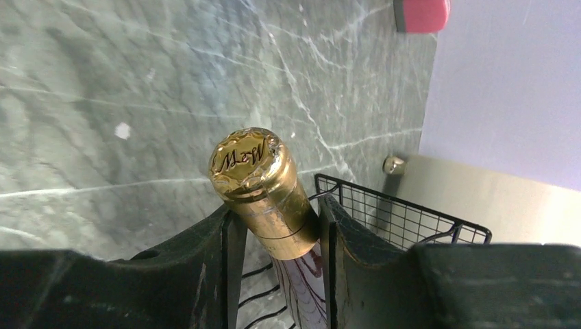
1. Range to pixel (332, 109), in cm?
28.0 cm.
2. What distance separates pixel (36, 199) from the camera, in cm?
12.1 cm.
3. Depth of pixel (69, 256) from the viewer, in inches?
1.4 in.
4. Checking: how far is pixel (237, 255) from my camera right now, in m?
0.113 m.
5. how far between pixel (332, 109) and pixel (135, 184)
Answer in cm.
18.4 cm.
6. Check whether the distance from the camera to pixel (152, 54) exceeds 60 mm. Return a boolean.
True
